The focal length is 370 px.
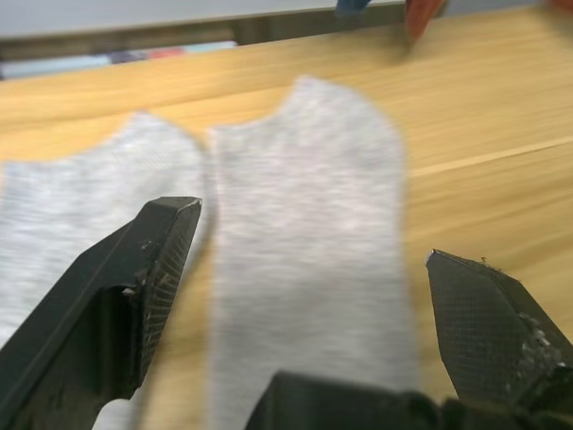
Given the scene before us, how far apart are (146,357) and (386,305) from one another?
0.098m

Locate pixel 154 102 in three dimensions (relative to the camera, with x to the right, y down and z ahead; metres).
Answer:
(-0.073, -0.063, 0.208)

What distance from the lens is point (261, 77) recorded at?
21.2 centimetres

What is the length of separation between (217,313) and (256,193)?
57 millimetres

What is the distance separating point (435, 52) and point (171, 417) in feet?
0.707

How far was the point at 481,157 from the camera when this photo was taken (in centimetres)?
17.2

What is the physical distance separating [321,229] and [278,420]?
11.5 cm

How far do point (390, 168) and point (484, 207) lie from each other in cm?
4.4

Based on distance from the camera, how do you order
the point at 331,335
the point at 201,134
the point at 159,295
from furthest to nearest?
1. the point at 201,134
2. the point at 331,335
3. the point at 159,295

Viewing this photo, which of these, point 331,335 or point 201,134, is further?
point 201,134

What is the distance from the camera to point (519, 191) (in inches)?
6.41

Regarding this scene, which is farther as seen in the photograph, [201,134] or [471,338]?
[201,134]

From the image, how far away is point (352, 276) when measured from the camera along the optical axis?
15.0 centimetres

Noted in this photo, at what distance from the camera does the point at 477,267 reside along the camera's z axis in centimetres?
8.6

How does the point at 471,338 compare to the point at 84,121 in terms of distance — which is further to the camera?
the point at 84,121

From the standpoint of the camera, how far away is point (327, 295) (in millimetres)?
147

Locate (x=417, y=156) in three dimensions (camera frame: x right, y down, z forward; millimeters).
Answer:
(62, -28, 176)

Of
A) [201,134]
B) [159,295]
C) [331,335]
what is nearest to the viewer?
[159,295]

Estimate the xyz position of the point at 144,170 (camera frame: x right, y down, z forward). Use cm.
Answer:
(-6.9, -2.2, 18.2)

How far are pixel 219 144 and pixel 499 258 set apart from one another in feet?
0.454

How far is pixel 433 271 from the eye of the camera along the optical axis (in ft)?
0.361

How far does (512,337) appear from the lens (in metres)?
0.069

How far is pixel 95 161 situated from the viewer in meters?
0.189
